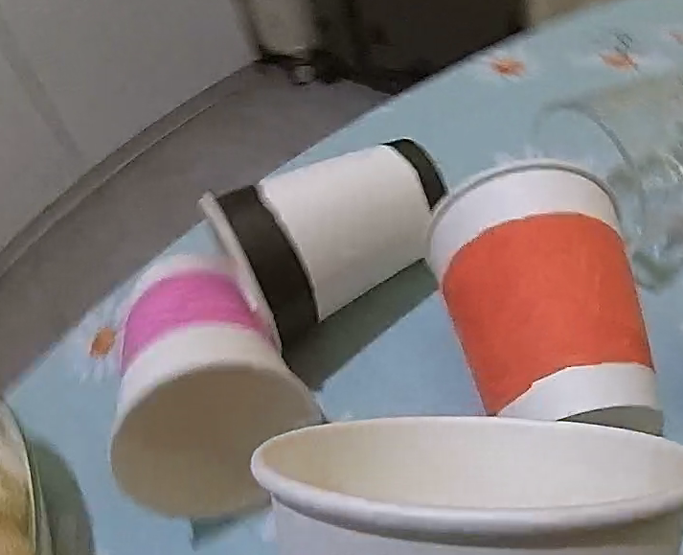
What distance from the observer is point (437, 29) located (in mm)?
1098

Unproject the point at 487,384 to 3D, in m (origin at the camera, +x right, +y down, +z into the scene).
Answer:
(0.045, 0.033, 0.178)

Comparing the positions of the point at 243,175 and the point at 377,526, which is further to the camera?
the point at 243,175

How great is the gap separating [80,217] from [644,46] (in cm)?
127.7

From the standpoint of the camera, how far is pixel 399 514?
0.06 meters

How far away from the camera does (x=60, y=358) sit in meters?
0.32

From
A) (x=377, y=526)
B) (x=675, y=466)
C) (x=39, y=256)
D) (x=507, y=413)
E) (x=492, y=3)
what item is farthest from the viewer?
(x=39, y=256)

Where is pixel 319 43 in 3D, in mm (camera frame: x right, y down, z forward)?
(-74, -538, 1289)

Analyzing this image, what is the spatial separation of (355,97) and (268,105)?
22.0 centimetres

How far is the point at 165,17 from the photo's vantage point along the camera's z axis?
1.28 meters

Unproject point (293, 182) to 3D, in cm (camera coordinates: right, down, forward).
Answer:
(-2.0, -3.9, 24.1)

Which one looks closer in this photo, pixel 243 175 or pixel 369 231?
pixel 369 231

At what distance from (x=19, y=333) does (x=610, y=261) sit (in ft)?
4.06

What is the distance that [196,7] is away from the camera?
130.7 cm

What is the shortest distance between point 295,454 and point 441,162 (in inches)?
10.08

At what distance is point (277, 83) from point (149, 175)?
1.257ft

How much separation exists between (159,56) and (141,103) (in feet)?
0.39

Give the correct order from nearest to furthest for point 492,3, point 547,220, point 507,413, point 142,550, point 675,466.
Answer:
point 675,466 → point 507,413 → point 547,220 → point 142,550 → point 492,3

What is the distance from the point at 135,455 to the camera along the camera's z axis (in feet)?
0.63

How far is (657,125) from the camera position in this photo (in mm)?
218

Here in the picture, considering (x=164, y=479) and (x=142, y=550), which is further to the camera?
(x=142, y=550)

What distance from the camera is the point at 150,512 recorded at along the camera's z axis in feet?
0.76

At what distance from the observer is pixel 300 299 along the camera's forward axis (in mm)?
240
